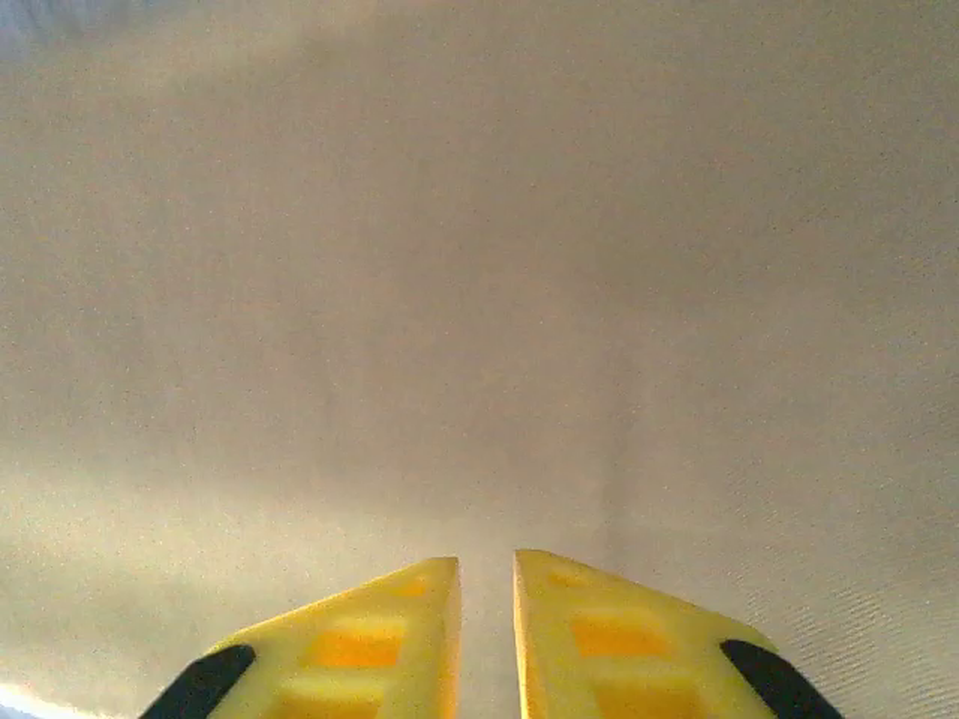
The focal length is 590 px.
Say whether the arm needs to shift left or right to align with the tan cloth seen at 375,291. Left.
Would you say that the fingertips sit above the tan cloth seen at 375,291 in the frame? No.
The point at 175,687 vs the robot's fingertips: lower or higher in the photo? Lower.
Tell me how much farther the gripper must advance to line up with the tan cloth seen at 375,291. 87 mm.
